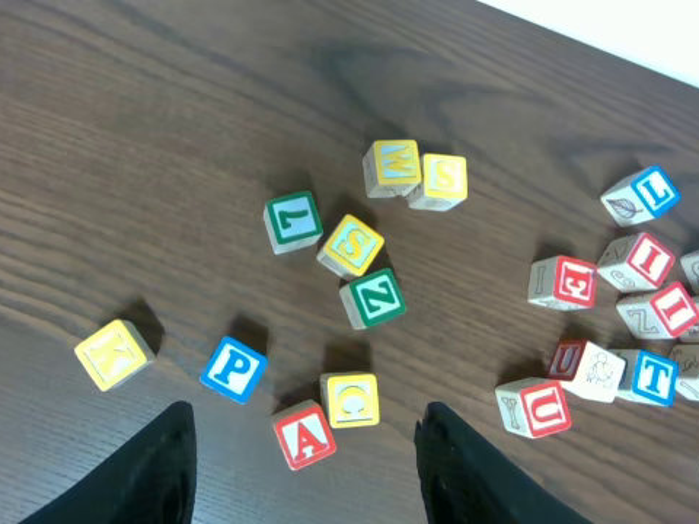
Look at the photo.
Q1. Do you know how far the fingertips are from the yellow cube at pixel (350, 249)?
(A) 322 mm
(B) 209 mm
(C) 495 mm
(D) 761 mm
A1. (B)

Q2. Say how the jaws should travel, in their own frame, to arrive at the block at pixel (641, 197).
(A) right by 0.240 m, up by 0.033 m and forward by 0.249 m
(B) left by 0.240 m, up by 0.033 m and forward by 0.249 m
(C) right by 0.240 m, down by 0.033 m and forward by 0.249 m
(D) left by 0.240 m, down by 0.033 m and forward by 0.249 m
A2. (C)

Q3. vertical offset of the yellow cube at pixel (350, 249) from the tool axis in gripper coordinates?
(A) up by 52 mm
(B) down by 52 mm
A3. (B)

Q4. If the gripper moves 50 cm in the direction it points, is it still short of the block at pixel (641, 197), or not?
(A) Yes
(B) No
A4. (B)

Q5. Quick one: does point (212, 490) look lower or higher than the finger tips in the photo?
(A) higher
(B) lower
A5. (B)

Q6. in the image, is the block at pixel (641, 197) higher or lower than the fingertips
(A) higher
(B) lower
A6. (A)

